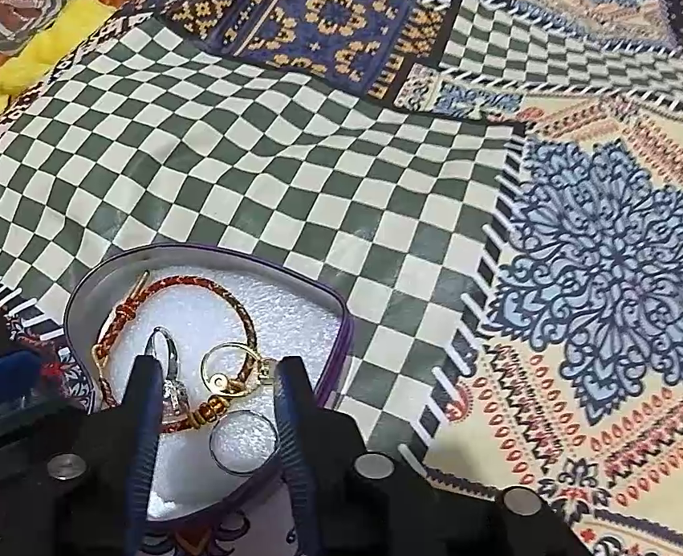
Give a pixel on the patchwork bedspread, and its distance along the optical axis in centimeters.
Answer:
[227, 170], 21.5 centimeters

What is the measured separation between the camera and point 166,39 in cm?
26.4

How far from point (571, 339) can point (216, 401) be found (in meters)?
0.13

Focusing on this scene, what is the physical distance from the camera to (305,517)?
0.252ft

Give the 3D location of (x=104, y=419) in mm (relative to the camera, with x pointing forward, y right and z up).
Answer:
(84, -44, -28)

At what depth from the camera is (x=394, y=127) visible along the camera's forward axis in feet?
0.81

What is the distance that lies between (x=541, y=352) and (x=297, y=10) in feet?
0.84

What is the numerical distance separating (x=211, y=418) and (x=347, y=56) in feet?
0.76

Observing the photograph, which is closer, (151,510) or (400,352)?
(151,510)

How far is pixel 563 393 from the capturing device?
168mm

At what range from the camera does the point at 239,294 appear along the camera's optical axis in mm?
169

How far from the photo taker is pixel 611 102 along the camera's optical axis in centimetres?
24.0

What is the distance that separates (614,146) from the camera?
0.735 ft

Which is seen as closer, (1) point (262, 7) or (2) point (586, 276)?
(2) point (586, 276)

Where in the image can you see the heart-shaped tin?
(343, 339)

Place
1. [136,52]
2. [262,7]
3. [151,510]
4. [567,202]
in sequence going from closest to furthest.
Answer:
[151,510] → [567,202] → [136,52] → [262,7]

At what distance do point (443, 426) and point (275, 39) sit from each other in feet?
0.80

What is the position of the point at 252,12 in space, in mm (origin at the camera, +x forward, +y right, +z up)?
(285, -50, 171)

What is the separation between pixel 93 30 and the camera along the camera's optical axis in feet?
1.12
